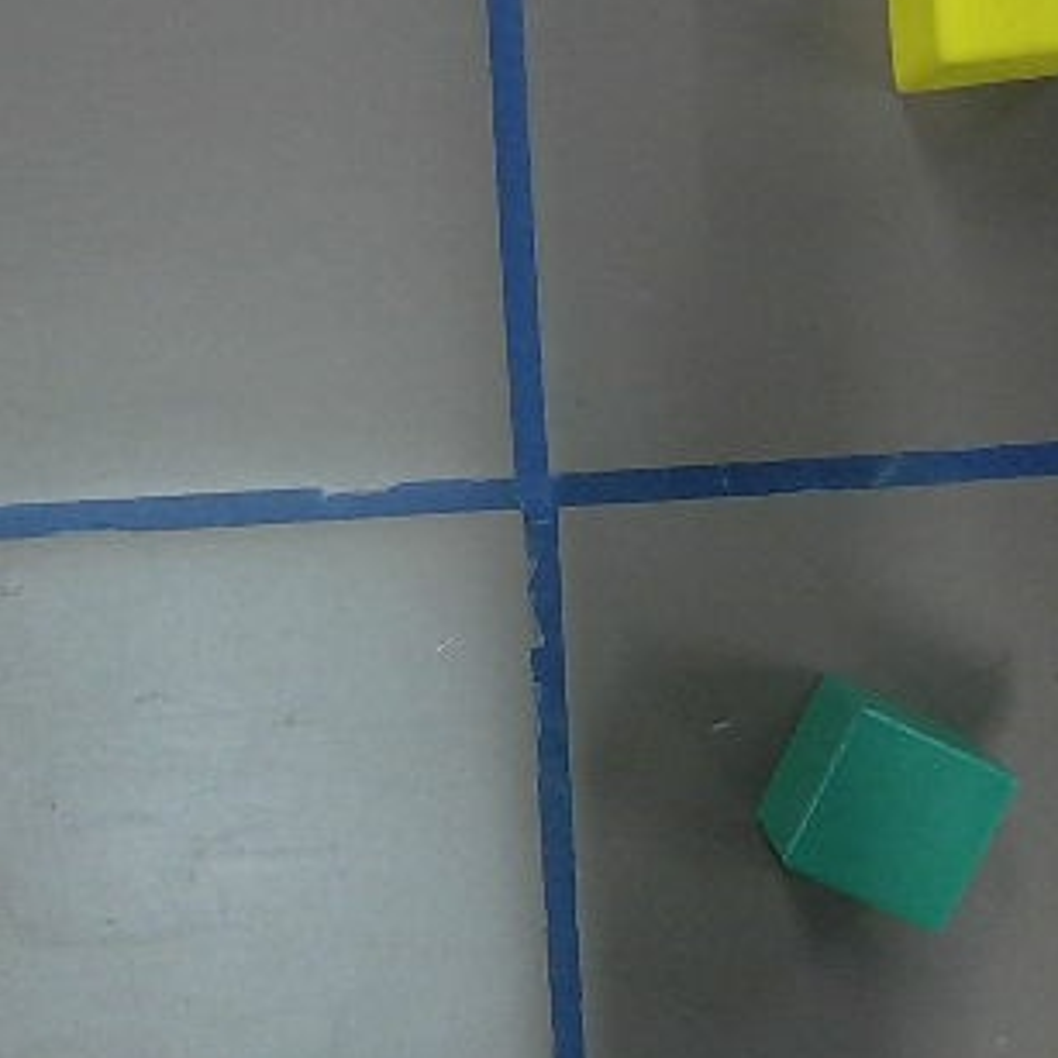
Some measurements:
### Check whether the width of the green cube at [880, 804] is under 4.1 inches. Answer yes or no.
Yes

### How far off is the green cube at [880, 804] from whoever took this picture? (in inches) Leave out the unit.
17.1

